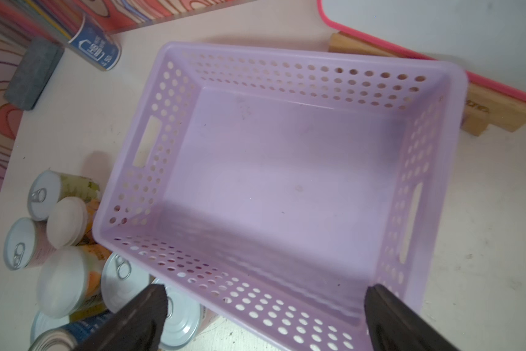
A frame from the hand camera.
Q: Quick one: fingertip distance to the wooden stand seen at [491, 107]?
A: 24.5cm
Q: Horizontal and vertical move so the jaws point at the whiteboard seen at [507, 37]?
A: 19.3cm right, then 10.9cm up
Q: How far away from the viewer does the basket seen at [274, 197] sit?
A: 28.4cm
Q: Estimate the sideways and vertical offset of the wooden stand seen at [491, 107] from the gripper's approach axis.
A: 19.8cm right, then 5.9cm up
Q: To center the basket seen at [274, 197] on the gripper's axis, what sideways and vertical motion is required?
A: 0.4cm right, then 6.0cm down
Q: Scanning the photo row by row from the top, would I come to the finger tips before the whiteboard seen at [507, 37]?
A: no
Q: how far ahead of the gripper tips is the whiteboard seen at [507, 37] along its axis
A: 13.8cm
